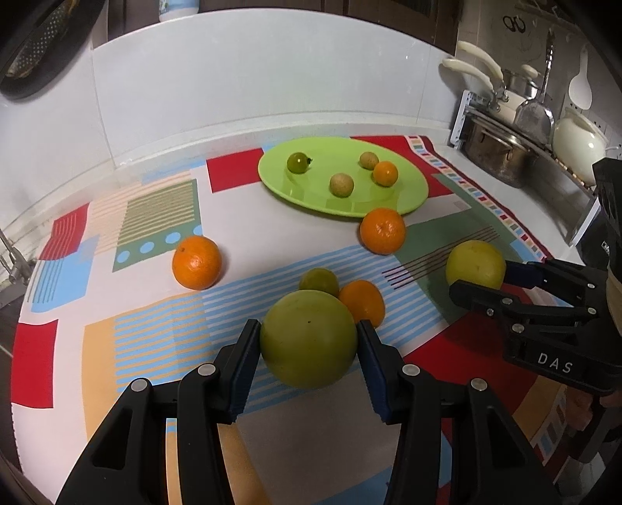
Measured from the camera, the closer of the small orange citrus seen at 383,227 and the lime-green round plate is the small orange citrus.
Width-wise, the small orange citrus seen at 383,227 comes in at 4 centimeters.
